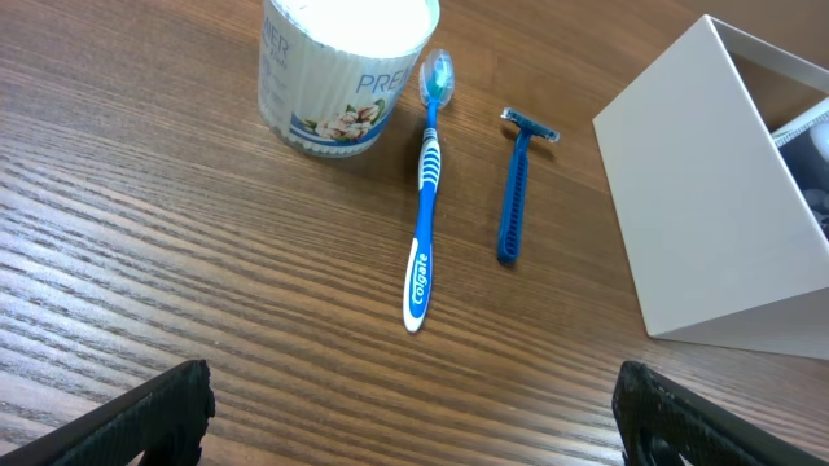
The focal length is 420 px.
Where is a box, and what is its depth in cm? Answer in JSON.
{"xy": [727, 244], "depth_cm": 22.1}
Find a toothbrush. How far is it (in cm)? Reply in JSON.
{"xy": [435, 69], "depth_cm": 27.1}
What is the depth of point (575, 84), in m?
0.365
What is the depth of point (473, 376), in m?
0.210
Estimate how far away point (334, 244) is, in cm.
21.4
